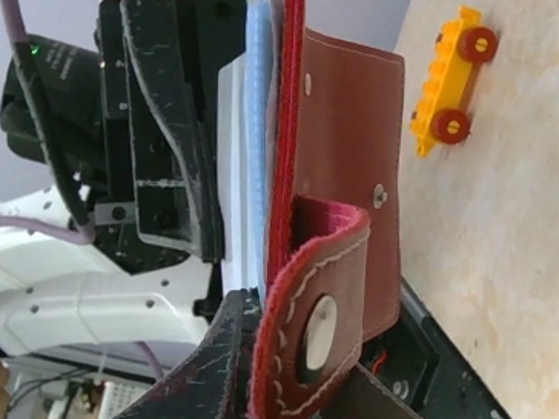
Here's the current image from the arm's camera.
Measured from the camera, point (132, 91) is 277 mm away.
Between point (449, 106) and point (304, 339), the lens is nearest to point (304, 339).
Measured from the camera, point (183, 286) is 510 mm away.
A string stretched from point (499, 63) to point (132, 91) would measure 308 mm.
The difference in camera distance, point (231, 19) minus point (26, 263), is -194 mm.
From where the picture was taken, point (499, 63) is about 482 mm away.
